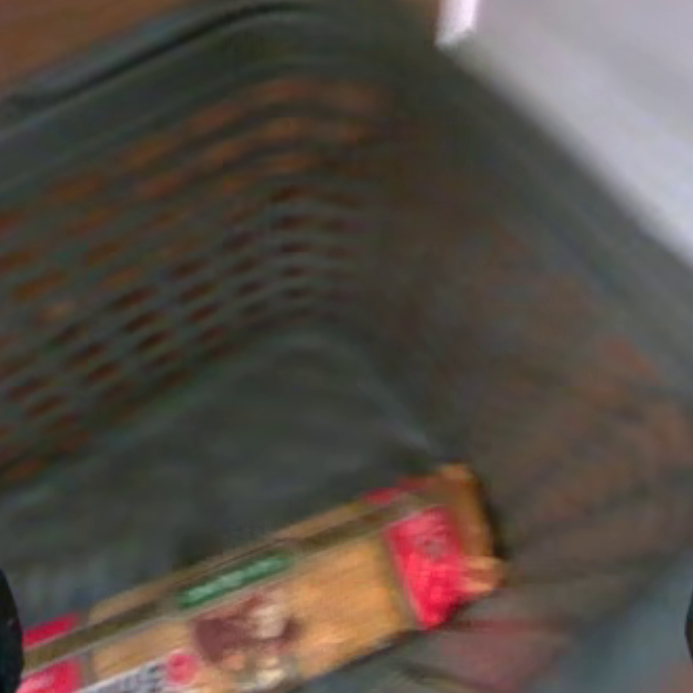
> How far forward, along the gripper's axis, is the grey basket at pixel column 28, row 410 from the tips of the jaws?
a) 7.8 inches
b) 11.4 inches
b
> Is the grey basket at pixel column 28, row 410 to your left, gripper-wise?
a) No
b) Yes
b
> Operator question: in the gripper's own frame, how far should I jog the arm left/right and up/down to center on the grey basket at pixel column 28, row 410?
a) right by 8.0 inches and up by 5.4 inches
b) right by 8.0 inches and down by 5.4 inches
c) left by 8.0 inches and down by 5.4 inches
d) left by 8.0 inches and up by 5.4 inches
c
